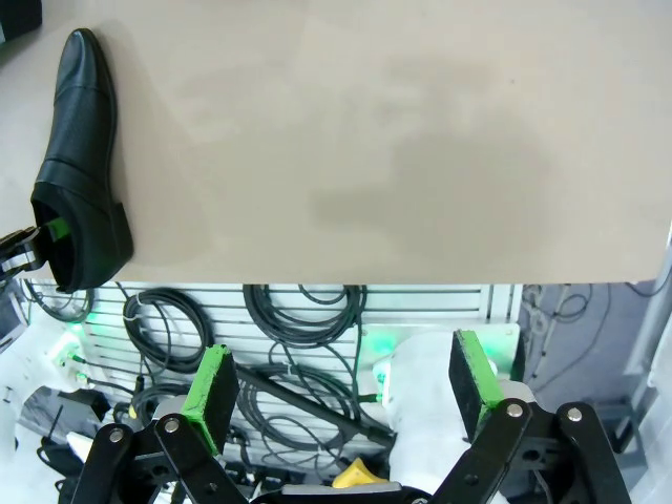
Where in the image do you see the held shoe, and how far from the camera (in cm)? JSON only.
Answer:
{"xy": [79, 159], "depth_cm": 28.4}

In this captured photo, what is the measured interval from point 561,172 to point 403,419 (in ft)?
1.06

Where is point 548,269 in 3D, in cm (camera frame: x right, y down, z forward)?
(19.8, 0.7, 31.8)

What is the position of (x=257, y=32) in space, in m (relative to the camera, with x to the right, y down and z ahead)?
(-0.066, -0.193, 0.274)

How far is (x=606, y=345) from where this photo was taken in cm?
133.5

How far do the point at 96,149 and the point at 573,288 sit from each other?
1.49 m

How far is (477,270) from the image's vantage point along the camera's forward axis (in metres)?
0.33

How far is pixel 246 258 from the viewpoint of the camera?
1.212 feet

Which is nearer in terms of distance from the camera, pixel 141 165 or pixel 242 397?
pixel 141 165

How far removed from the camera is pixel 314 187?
12.85 inches

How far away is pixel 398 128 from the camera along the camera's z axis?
29.2cm

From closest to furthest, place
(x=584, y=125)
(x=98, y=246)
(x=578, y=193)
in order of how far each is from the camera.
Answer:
1. (x=584, y=125)
2. (x=578, y=193)
3. (x=98, y=246)

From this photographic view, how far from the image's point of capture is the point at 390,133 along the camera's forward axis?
29.5 cm

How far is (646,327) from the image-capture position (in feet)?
4.10

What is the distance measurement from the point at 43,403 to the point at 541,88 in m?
3.48

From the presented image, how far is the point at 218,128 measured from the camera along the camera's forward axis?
31.7cm

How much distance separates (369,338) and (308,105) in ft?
1.19

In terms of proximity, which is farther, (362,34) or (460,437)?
(460,437)
